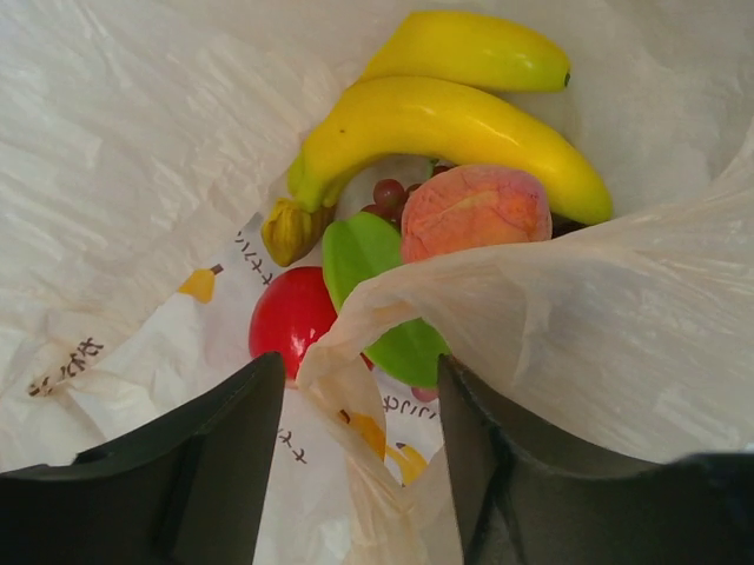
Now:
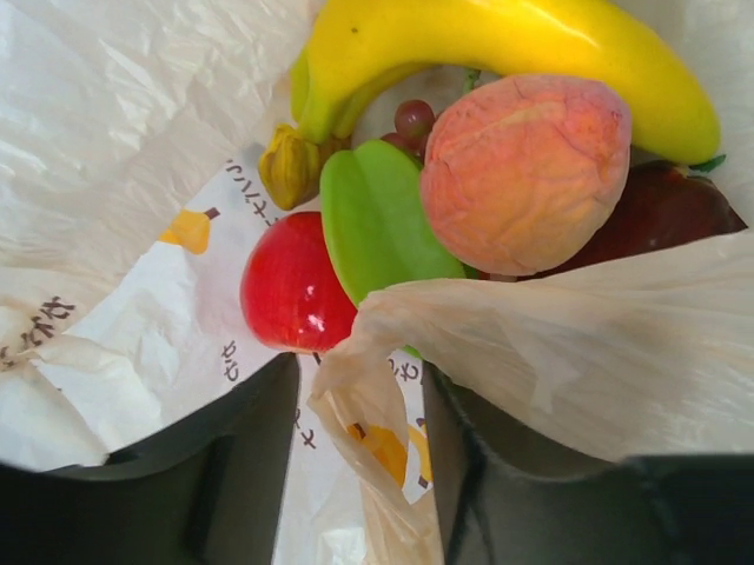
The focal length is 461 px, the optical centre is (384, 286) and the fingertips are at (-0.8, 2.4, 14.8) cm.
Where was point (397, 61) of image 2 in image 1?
[374, 152]
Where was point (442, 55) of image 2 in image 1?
[409, 148]
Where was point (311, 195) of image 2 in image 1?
[303, 254]
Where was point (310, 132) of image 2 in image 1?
[305, 204]
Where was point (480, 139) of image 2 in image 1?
[441, 220]
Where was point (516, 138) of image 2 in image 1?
[467, 219]
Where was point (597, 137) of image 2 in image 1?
[523, 214]
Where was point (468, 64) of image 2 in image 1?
[428, 154]
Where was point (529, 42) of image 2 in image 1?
[472, 142]
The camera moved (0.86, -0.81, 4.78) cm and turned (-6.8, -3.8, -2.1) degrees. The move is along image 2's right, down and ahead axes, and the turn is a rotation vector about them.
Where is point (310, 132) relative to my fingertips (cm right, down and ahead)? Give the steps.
Same point in image 1: (305, 204)
Lens distortion: small
With the camera's turn undone = (305, 204) rotated by (6.8, 3.8, 2.1) degrees = (338, 145)
Parallax in x = 338 − 310 = 28 px
Pixels from centre = 338 − 384 = -46 px
Depth = (focal length × move right − pixels from centre × move ahead) / parallax = (461 × 0.86 − (-46) × 4.78) / 28 = (396.46 − (-219.88)) / 28 = 616.34 / 28 = 22.0 cm
Right of the camera = (x − centre x) × depth / focal length = (310 − 384) × 22.0 / 461 = -3.5 cm
Down from the camera = (y − centre y) × depth / focal length = (132 − 286) × 22.0 / 461 = -7.3 cm
Offset = (right, down, depth) − fingertips = (-3.5, -7.3, 22.0) − (-0.8, 2.4, 14.8) = (-2.7, -9.7, 7.2) cm
Would closing now pinch that exact spot? no
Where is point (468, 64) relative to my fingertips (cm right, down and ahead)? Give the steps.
Same point in image 1: (428, 154)
Lens distortion: small, but there's too little parallax to triangulate reliably
Depth by eye ≈ 17.0 cm
Right of the camera = (x − centre x) × depth / focal length = (468 − 384) × 17.0 / 461 = 3.1 cm
Down from the camera = (y − centre y) × depth / focal length = (64 − 286) × 17.0 / 461 = -8.2 cm
Offset = (right, down, depth) − fingertips = (3.1, -8.2, 17.0) − (-0.8, 2.4, 14.8) = (3.9, -10.6, 2.2) cm
Would closing now pinch that exact spot? no
